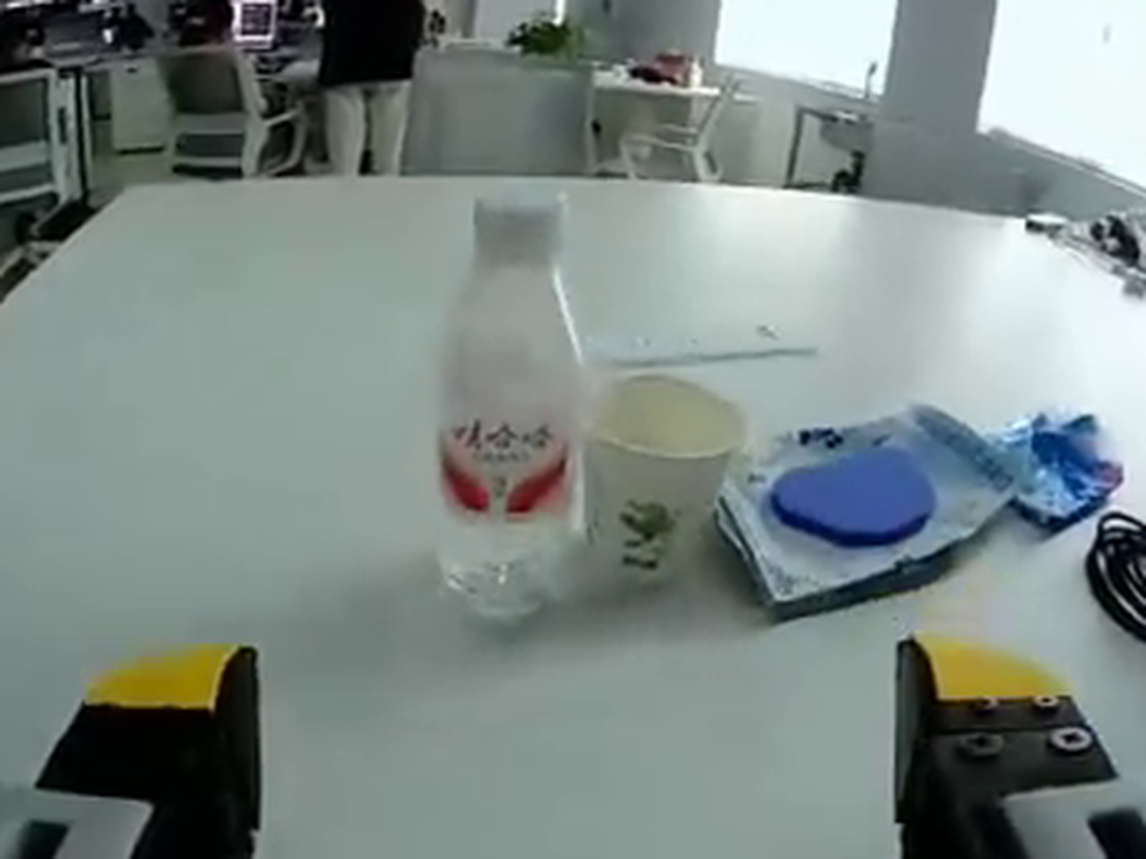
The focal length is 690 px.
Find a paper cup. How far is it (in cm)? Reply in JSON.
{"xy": [667, 422], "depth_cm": 32.1}
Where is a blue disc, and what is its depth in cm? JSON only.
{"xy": [863, 501], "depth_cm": 35.8}
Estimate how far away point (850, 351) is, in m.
0.580
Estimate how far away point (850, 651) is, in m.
0.276
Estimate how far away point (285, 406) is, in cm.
41.1
